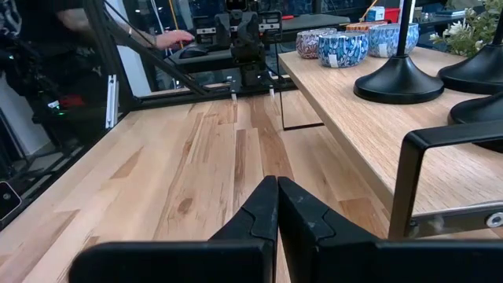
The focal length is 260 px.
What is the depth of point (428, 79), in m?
0.200
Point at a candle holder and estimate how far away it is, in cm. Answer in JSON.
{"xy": [398, 85], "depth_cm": 19.8}
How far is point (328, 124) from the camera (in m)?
0.193
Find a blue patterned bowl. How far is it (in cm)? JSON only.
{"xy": [343, 46], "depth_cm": 30.5}
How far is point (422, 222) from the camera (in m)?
0.101
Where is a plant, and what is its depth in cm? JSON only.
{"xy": [468, 34], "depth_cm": 28.3}
